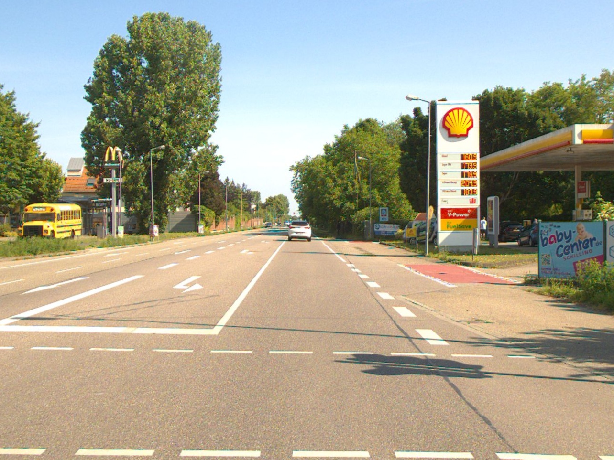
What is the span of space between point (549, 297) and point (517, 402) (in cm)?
1012

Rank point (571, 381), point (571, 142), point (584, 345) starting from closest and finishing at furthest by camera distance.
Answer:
point (571, 381)
point (584, 345)
point (571, 142)

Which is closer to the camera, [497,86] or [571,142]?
[571,142]

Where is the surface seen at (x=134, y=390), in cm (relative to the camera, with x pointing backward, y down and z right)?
(-696, 138, -155)

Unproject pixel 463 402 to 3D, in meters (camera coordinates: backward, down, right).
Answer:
(-6.65, 1.42, 1.35)

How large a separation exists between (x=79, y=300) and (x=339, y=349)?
23.3ft

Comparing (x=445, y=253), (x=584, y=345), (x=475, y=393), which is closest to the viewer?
(x=475, y=393)

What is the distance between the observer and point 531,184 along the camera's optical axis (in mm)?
68007

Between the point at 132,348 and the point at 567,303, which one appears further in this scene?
the point at 567,303

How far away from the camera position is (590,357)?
9.05 m

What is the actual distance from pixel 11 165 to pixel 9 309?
30383mm

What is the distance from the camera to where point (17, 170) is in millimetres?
42589

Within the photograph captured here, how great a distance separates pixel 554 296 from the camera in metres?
16.2

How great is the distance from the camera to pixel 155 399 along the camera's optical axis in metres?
6.64

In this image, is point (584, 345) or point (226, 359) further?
point (584, 345)

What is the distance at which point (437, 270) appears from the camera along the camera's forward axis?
25846 millimetres

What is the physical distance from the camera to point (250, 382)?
291 inches

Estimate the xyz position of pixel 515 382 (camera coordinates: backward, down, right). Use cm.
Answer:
(-748, 141, 202)

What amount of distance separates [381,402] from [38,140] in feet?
138

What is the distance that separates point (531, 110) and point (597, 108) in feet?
24.6

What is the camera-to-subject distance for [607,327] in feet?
37.6

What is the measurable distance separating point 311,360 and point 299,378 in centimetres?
92

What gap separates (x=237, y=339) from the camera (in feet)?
32.9
